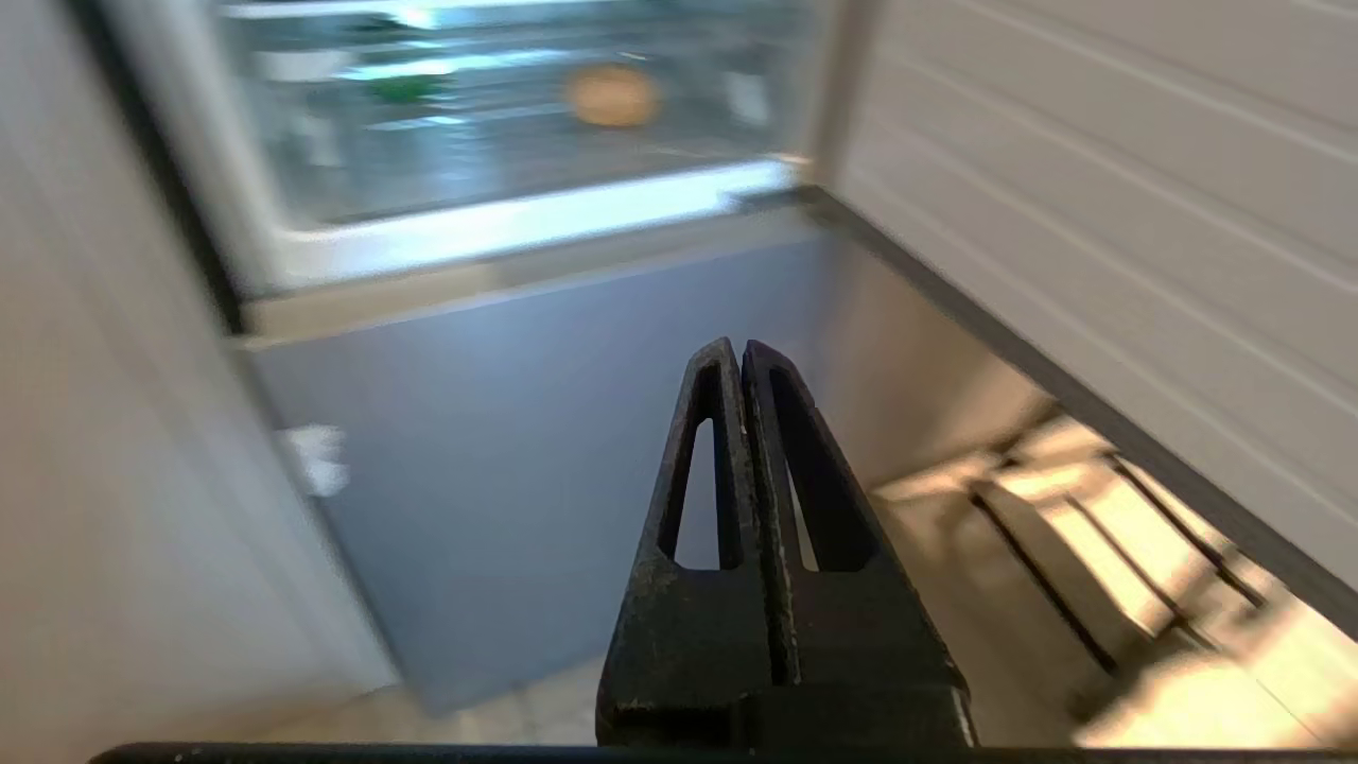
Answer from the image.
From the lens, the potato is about 62.6 cm away.
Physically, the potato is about 8.7 cm in length.
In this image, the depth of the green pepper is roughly 54.8 cm.
